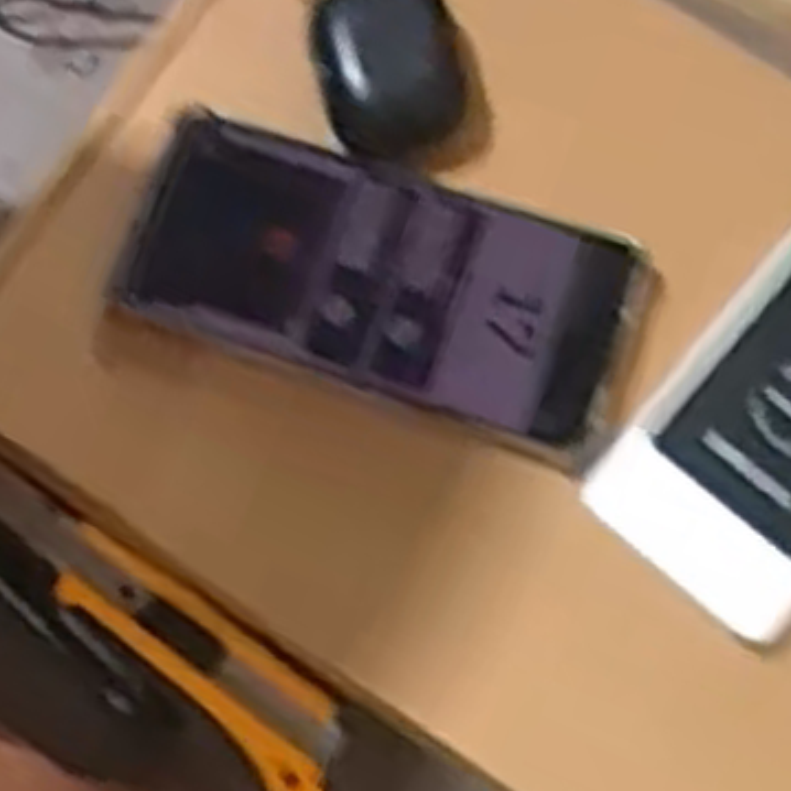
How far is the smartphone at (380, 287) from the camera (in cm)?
53.3
